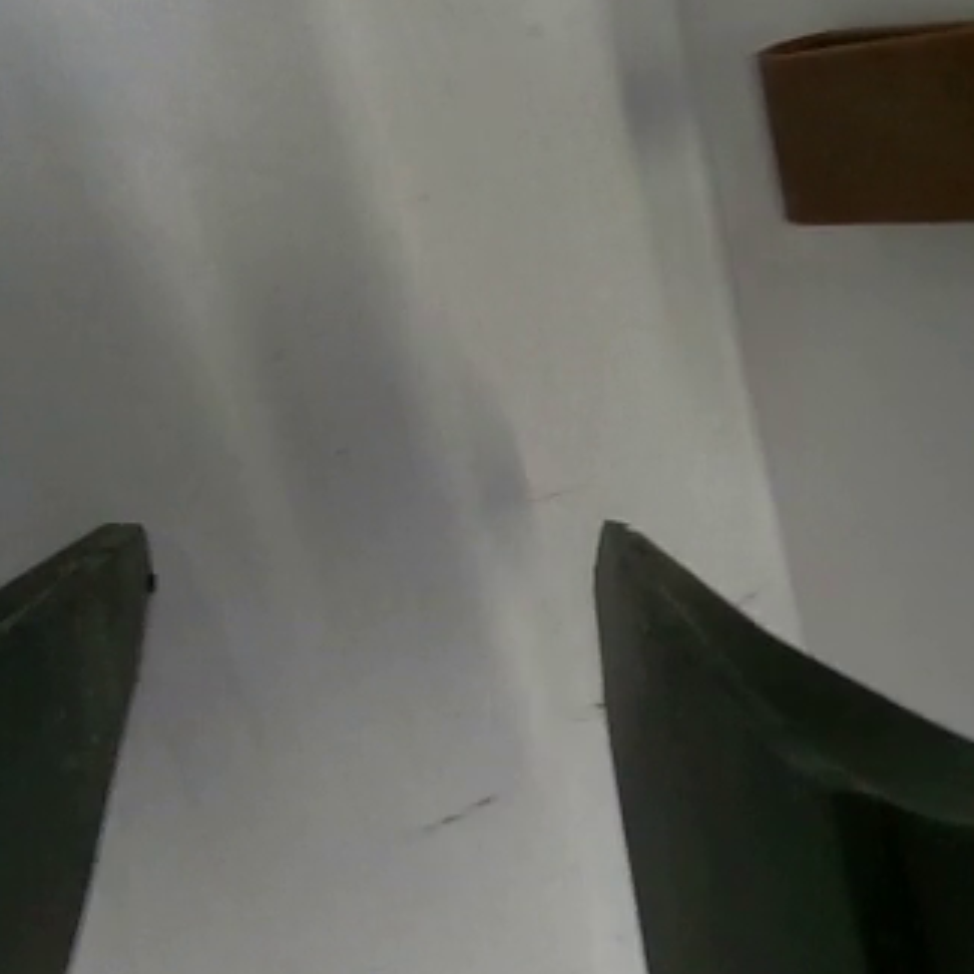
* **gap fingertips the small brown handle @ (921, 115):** 8.1 centimetres
